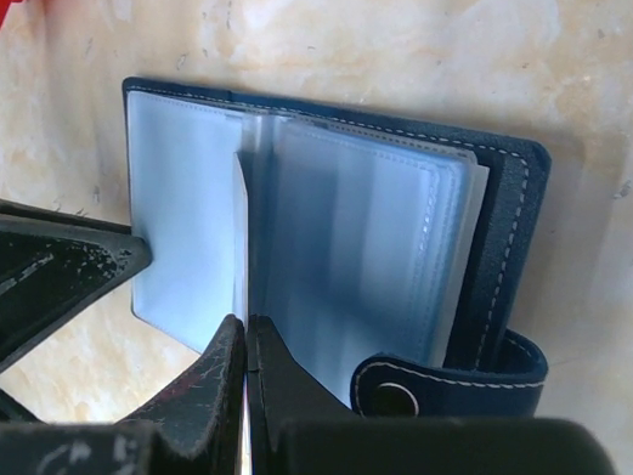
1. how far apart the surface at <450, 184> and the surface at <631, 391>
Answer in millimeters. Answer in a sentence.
The distance is about 61 mm.
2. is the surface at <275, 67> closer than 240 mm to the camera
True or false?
true
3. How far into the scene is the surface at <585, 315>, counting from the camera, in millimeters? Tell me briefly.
Depth: 125 mm.
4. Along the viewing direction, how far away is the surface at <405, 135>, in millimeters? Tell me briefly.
Close to 138 mm.
